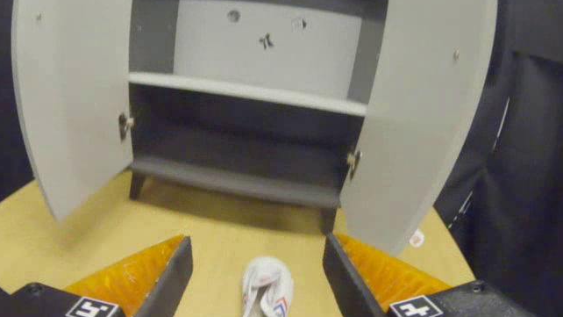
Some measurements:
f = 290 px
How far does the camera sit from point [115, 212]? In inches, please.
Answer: It's about 21.1 inches away.
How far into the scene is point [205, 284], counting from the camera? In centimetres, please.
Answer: About 43.5 centimetres.
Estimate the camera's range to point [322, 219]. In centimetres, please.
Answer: Somewhere near 66.4 centimetres.
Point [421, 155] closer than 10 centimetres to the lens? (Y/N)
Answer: N
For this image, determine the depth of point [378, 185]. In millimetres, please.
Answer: It's about 400 millimetres away.
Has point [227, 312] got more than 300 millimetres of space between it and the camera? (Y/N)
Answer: Y
